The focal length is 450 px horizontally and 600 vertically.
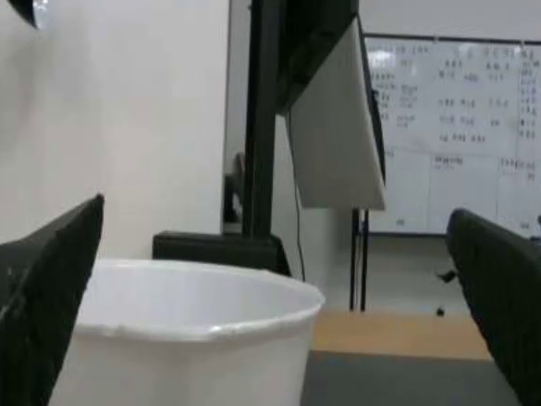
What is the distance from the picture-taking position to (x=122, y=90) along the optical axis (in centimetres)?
83.6

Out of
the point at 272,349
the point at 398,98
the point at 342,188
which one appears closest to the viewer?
the point at 272,349

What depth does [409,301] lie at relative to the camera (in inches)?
121.42

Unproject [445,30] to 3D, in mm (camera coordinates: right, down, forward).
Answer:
(1128, -837, 3016)

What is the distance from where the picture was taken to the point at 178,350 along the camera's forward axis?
0.749 ft

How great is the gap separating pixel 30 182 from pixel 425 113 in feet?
8.570

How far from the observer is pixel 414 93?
294.7 centimetres

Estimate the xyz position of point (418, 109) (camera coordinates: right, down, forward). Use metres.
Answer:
(0.940, -0.448, 2.953)

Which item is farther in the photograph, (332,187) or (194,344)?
(332,187)

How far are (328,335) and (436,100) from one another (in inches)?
101.25

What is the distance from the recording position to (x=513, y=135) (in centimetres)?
302.5

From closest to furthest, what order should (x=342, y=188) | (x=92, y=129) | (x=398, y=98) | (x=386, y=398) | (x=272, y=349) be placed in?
(x=272, y=349) → (x=386, y=398) → (x=92, y=129) → (x=342, y=188) → (x=398, y=98)

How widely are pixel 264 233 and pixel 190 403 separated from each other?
74.6cm

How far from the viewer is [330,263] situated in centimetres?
303.9

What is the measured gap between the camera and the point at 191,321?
1.404ft

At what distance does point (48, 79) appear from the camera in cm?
82.3

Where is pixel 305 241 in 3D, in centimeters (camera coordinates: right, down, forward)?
(23.1, 19.4, 302.6)

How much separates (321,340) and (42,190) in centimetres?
56.0

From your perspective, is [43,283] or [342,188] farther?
[342,188]

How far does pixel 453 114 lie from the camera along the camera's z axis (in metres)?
2.977

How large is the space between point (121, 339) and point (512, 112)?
3275 mm

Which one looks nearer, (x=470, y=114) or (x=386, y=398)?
(x=386, y=398)

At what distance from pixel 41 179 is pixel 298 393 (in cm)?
70.0
